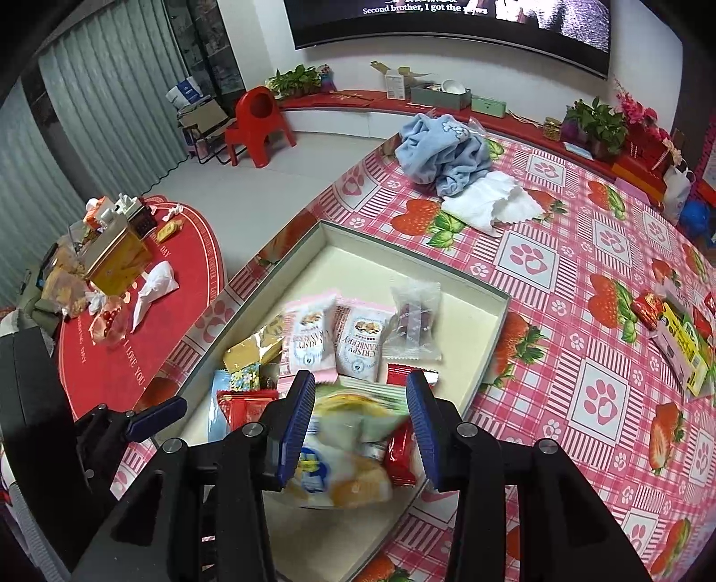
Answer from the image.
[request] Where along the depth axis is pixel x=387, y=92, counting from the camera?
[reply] ~49 inches
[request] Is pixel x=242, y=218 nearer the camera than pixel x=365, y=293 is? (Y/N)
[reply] N
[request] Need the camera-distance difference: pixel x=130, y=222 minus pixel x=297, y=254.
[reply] ~12 inches
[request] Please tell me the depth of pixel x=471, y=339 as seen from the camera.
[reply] ~9 inches
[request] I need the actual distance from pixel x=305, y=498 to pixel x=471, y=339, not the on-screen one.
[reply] ~7 inches
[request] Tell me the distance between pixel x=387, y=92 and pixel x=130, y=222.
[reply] ~58 inches
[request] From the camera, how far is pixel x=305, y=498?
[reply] ~6 inches
